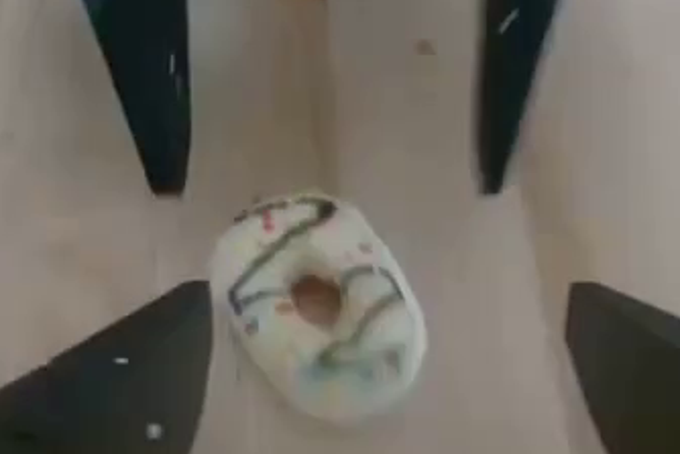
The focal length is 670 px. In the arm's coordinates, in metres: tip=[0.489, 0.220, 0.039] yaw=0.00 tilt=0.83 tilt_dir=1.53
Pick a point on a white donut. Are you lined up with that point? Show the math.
White donut: at (343, 365)
Where the gripper would land if lowered vertically: (380, 357)
Error right in the image ~ -0.007 m
Error up in the image ~ -0.001 m
Image right, in the arm's axes = (cos(yaw), sin(yaw)) = (cos(0.00), sin(0.00)) = (1.000, 0.000)
Image up, in the arm's axes = (-sin(yaw), cos(yaw)) = (0.000, 1.000)
Move = error right * image right + error up * image up = -0.007 * (1.000, 0.000) + (-0.001) * (0.000, 1.000) = (-0.007, -0.001) m
Goal = tip + move = (0.489, 0.220) + (-0.007, -0.001) = (0.482, 0.219) m
Distance to move = sqrt((-0.007)**2 + (-0.001)**2) = 0.007 m
Lined up (within 0.02 m)? 0.007 < 0.02, so yes
